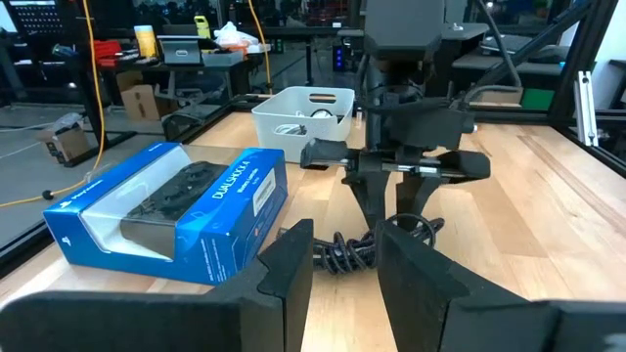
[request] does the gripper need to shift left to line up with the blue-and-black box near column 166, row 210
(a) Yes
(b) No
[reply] (a) Yes
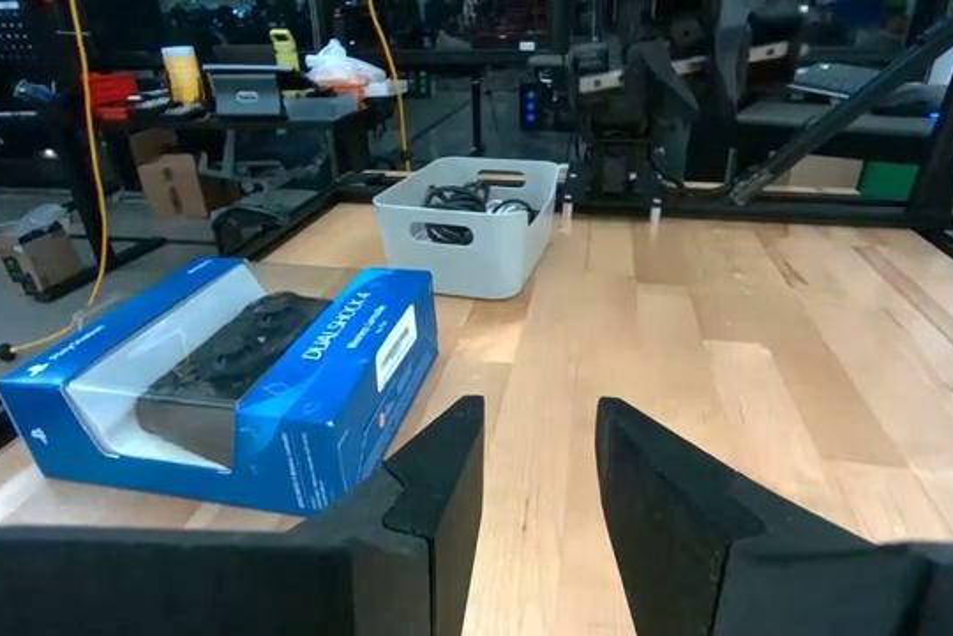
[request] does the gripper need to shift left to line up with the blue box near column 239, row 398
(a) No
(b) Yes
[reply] (b) Yes
